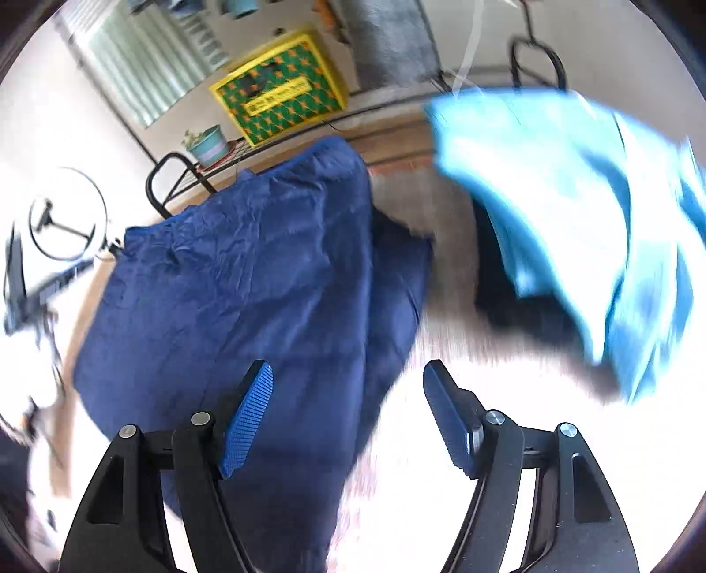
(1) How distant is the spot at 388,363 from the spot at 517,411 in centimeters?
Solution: 8.3
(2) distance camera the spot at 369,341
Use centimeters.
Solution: 15.6
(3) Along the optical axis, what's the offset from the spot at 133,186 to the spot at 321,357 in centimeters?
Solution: -106.4
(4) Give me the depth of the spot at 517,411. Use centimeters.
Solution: 12.1
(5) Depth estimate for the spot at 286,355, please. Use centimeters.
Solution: 16.5
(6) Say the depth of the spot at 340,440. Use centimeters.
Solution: 12.7
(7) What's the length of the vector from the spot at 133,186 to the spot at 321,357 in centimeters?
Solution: 186.5
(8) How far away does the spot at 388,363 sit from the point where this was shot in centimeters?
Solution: 14.9
